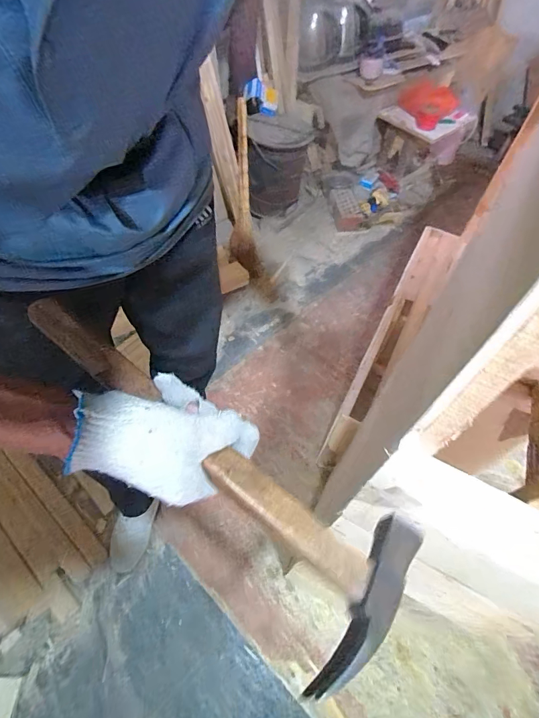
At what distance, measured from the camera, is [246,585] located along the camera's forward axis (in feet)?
3.19

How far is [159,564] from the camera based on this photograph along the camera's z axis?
1003 mm

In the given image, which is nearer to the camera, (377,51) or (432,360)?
(432,360)

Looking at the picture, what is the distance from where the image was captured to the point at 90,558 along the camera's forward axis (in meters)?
1.00

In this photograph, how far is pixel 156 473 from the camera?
0.917ft

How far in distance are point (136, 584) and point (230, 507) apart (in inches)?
11.88

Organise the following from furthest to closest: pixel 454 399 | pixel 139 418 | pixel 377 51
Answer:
pixel 377 51 > pixel 139 418 > pixel 454 399

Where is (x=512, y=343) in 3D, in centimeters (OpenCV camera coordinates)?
(12.6, -0.8, 19.6)

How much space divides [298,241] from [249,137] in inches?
18.74

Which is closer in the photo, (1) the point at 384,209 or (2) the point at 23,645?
(2) the point at 23,645

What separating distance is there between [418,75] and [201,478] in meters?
2.36

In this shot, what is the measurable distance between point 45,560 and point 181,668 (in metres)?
0.43

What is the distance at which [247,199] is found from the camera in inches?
63.55

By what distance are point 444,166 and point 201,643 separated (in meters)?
2.47

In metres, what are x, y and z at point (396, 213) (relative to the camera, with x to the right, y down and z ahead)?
(0.626, -0.719, 1.873)

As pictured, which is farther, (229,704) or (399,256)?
(399,256)

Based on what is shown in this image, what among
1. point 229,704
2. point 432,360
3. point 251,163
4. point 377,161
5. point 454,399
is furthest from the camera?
point 377,161

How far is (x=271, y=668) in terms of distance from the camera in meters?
0.89

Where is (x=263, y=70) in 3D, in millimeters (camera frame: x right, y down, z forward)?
(-27, -1236, 1628)

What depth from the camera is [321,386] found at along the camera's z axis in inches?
52.43

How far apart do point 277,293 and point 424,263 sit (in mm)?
589

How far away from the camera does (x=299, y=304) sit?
5.148 ft

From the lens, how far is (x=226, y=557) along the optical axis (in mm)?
1003
